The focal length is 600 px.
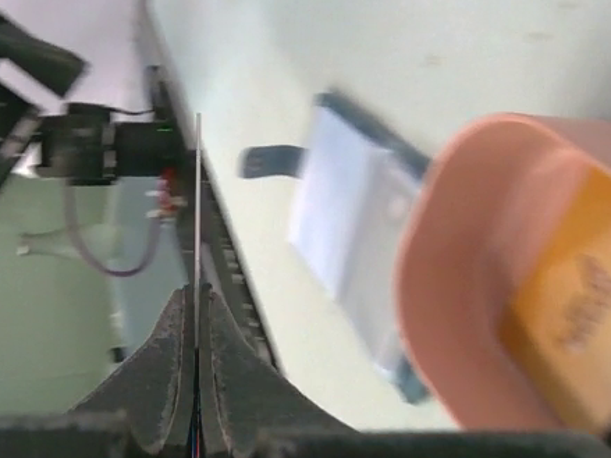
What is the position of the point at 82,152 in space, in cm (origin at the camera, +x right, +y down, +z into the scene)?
(-24.0, -8.3, 62.1)

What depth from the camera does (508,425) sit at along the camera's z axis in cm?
21.4

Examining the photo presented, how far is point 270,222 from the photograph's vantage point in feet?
1.50

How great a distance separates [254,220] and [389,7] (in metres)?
0.21

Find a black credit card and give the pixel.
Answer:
[196, 205]

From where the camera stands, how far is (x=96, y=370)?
5.896 ft

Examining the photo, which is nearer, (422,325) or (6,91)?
(422,325)

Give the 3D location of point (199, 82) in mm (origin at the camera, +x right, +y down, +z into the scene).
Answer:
(-109, -150, 608)

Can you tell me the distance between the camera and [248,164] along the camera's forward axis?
1.227 feet

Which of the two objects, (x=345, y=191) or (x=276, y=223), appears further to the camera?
(x=276, y=223)

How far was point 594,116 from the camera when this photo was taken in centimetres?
21.8

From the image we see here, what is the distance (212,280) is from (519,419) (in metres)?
0.39

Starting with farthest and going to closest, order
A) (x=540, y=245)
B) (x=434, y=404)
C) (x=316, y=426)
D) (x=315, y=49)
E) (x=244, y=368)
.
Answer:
1. (x=315, y=49)
2. (x=434, y=404)
3. (x=540, y=245)
4. (x=244, y=368)
5. (x=316, y=426)

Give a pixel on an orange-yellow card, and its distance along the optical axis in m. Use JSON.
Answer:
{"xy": [597, 291], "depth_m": 0.205}

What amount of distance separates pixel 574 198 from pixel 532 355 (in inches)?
2.26

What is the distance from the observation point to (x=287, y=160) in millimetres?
392

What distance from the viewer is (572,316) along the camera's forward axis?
0.699ft

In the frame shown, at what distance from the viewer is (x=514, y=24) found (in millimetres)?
247

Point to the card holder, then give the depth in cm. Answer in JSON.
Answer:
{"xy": [347, 201], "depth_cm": 33.7}

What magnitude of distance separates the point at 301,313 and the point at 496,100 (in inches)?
8.08

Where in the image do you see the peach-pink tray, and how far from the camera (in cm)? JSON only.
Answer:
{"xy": [444, 235], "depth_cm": 23.4}
